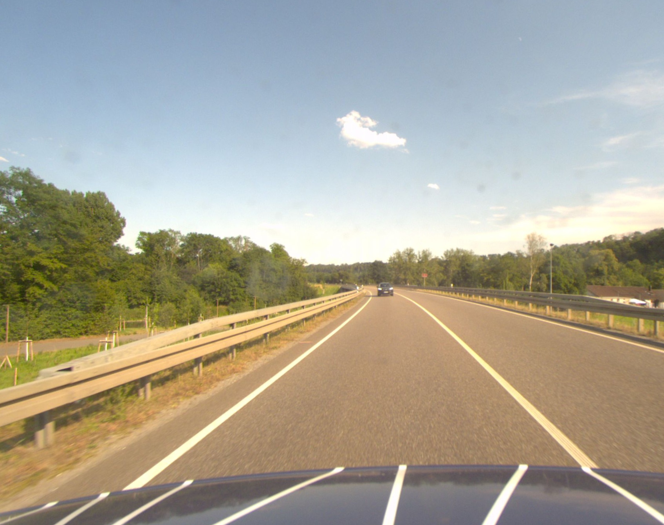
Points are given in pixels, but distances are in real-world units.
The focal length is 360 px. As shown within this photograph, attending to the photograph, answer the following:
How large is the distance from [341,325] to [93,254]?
45.3 meters

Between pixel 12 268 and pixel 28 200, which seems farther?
pixel 28 200

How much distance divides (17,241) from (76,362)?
3321cm

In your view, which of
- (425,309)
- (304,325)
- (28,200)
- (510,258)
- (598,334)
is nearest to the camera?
(598,334)

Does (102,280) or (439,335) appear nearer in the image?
(439,335)

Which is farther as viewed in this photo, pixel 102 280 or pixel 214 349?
pixel 102 280

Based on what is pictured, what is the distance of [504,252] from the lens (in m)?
70.8

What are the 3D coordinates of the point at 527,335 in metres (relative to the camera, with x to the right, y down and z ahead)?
(5.51, 2.01, 8.98)

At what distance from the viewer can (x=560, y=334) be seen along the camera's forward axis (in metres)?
8.64

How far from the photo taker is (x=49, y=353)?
36167 millimetres

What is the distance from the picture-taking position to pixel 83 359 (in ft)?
96.1

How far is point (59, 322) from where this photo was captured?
4883 centimetres

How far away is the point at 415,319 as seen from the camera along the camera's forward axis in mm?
14787

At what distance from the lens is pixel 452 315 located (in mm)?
15038

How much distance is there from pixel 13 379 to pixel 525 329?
29.4 meters

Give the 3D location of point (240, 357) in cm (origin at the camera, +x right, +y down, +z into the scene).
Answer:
(-205, 229, 908)

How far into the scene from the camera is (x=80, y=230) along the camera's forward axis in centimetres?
5015

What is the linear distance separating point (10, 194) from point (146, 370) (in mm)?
59757

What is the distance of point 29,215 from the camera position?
4809 cm

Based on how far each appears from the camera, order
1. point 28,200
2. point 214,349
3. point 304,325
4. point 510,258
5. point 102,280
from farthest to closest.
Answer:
point 510,258 → point 102,280 → point 28,200 → point 304,325 → point 214,349

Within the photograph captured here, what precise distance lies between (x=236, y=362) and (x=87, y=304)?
163ft

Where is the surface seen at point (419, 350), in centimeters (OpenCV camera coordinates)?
(221, 212, 834)

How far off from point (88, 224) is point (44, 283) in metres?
10.7
